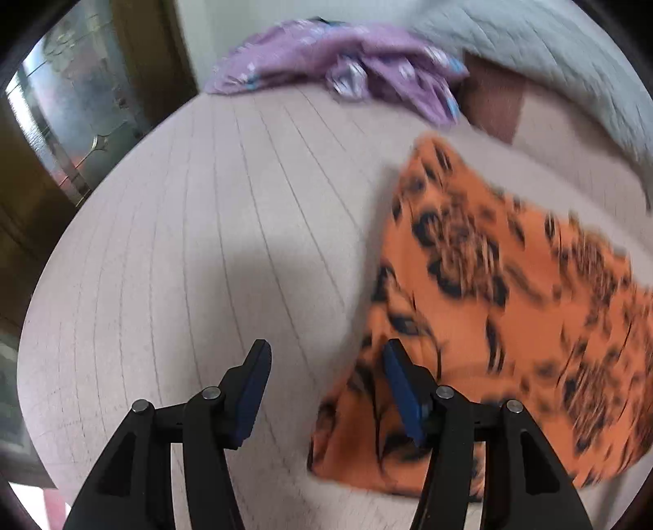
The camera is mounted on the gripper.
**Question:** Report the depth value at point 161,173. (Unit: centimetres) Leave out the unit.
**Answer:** 23.3

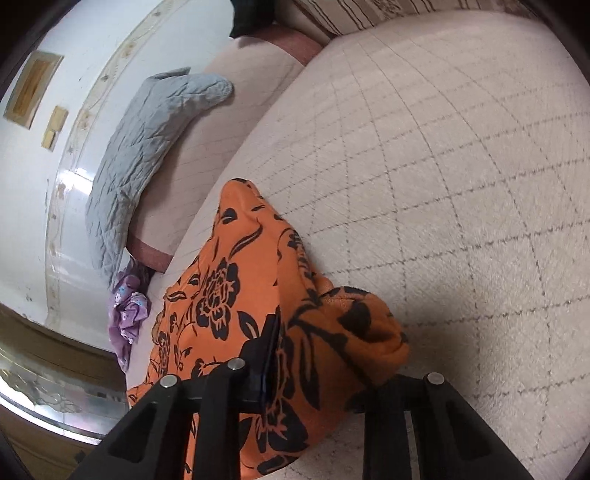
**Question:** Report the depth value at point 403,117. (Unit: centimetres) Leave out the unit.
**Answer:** 14.5

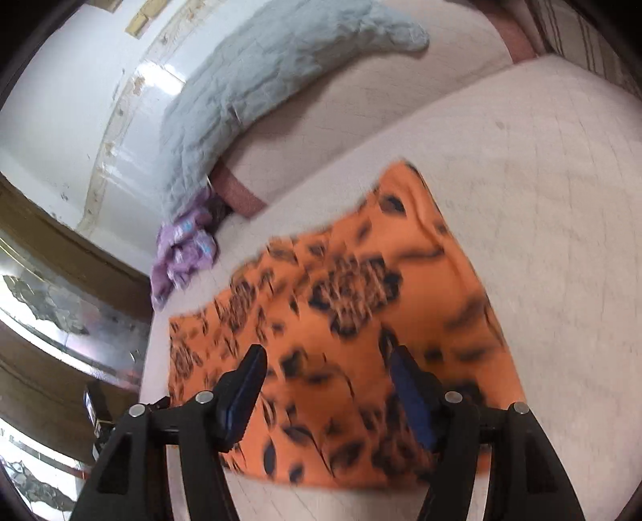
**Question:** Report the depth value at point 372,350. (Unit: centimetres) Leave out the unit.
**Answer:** 15.8

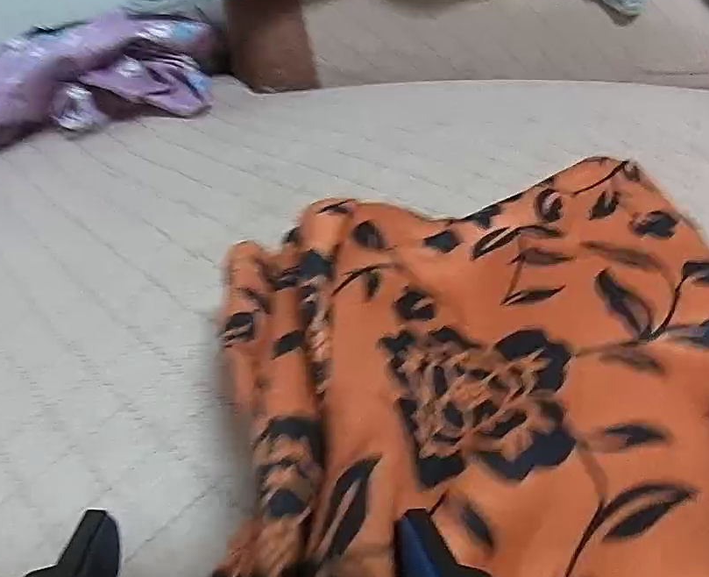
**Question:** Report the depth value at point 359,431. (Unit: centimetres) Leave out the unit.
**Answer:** 12.9

